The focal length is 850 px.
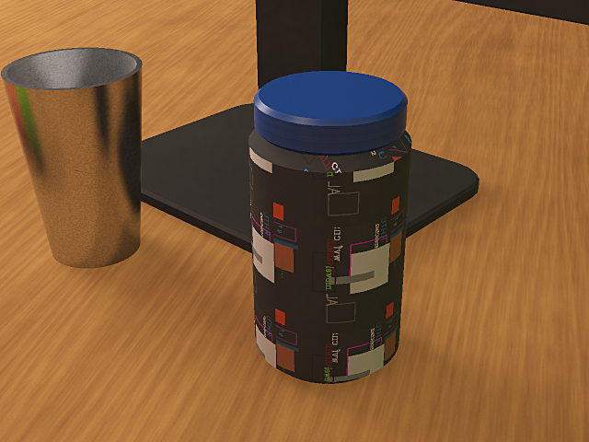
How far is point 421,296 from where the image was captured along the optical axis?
0.44 meters

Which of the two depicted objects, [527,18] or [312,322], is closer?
[312,322]

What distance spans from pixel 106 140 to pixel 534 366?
237 mm

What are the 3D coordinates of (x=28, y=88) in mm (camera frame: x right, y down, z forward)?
(-130, -64, 413)

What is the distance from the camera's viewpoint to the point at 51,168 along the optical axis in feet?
1.43

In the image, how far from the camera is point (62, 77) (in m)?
0.47

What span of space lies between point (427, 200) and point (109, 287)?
0.20 m

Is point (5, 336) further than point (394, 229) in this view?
Yes

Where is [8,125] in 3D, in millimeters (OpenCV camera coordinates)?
(-224, -75, 662)

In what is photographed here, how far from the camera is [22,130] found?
1.420 ft

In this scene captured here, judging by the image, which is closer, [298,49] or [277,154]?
[277,154]

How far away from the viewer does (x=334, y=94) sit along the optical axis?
0.34m

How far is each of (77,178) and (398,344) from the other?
185 mm

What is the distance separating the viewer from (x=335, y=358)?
36.6 centimetres

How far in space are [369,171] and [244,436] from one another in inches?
4.78

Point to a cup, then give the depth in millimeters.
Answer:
[82,148], 429 millimeters

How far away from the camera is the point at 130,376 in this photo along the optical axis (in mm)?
386

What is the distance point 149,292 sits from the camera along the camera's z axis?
448 mm
